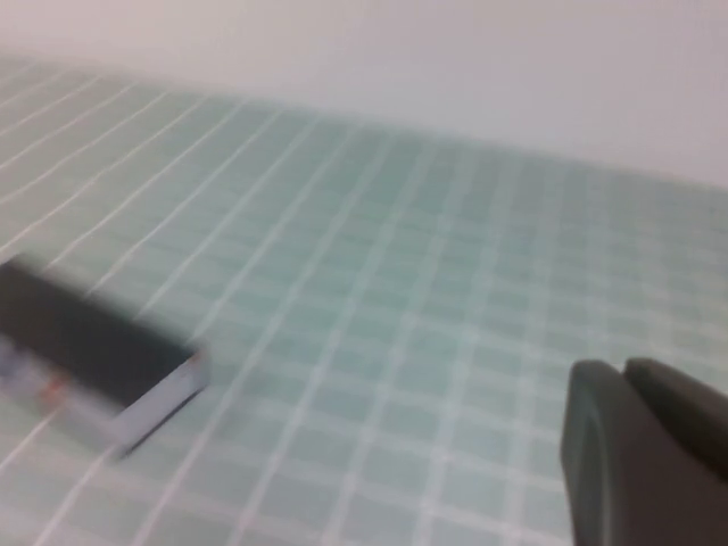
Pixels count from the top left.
Question: What's the distance from my viewpoint to the case at [97, 342] in m?
Answer: 0.436 m

Question: how far away is the spot at [495, 369] from the camera in this shot
(in m)
Answer: 0.507 m

Question: How far does the camera sit from the spot at [567, 245] in m?
Answer: 0.657 m

Question: I'm trying to figure out if the spot at [521, 294] or the spot at [693, 201] is closer to the camera. Which?
Answer: The spot at [521, 294]

Question: Checking: how far is the spot at [214, 163] from my camera right now in m?
Answer: 0.738 m

Question: What's the camera depth reading for the spot at [472, 438] in m?
Answer: 0.449 m

Question: Depth to the spot at [208, 171], please. (in m)
Answer: 0.723 m

